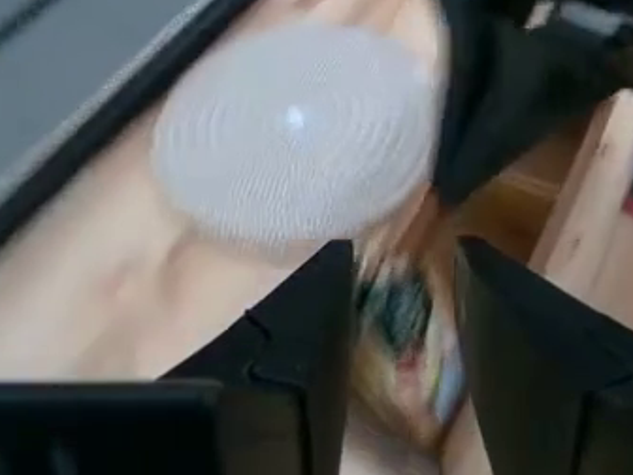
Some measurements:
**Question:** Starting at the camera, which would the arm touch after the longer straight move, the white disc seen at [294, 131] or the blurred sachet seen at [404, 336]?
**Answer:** the white disc

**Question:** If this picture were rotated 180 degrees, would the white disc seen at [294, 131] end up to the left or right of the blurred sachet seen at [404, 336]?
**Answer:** right

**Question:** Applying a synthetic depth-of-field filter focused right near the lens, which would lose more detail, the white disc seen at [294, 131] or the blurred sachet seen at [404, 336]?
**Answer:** the white disc

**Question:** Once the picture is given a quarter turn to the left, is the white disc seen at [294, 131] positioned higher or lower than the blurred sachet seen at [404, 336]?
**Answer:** lower

